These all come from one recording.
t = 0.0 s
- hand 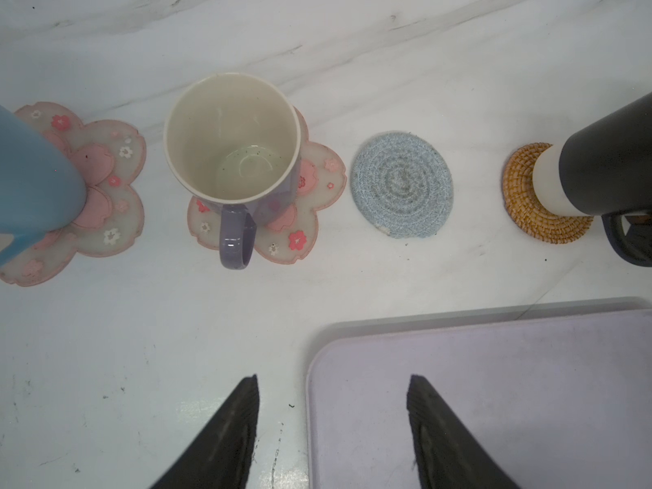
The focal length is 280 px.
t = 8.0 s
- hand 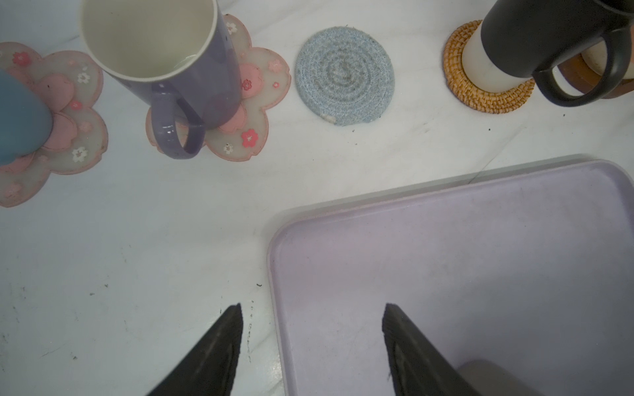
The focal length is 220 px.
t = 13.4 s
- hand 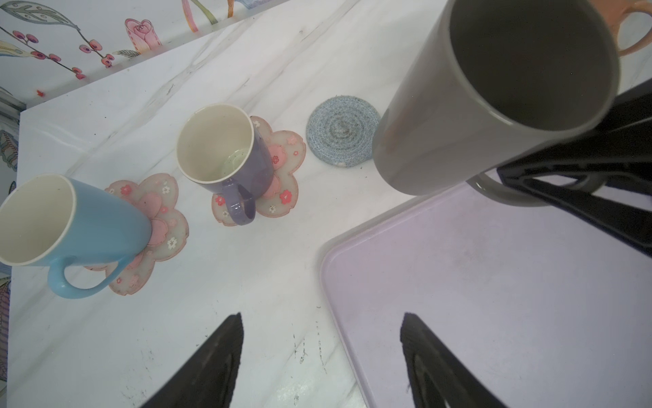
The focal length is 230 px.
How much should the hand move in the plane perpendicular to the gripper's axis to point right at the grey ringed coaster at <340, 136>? right 25 millimeters, up 16 millimeters
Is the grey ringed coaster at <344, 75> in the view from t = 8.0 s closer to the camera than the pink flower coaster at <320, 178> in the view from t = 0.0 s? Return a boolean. true
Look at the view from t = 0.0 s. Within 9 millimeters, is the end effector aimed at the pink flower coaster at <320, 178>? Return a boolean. false
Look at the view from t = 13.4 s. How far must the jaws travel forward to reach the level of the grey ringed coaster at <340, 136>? 258 millimeters
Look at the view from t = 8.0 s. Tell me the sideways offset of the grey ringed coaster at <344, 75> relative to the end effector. right 33 millimeters
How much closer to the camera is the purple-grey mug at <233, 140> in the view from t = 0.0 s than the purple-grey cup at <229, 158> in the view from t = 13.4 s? 71 millimeters
